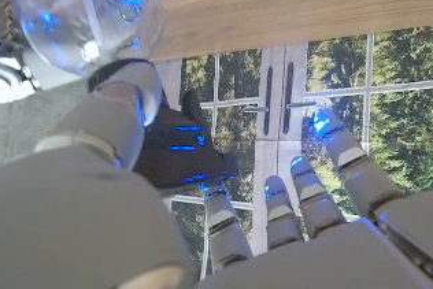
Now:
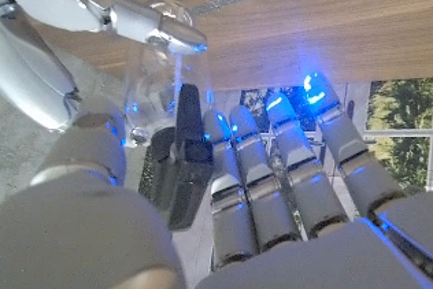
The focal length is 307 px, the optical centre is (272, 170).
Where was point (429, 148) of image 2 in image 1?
[363, 105]
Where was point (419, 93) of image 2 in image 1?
[353, 51]
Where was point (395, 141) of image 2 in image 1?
[333, 101]
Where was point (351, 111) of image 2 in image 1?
[291, 74]
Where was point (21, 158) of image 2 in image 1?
out of view
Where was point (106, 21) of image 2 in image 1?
moved
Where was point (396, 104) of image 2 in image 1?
[332, 64]
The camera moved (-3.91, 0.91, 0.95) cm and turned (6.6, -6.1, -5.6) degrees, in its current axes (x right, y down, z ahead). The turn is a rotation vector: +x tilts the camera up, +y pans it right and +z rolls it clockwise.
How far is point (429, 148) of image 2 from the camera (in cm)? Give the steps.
In image 1: (363, 105)
Lens distortion: small, but non-square pixels can throw off triangulation
Depth by eye ~ 49.2 cm
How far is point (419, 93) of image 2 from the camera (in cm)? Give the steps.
In image 1: (353, 51)
Lens distortion: small, but non-square pixels can throw off triangulation
Depth by eye ~ 52.0 cm
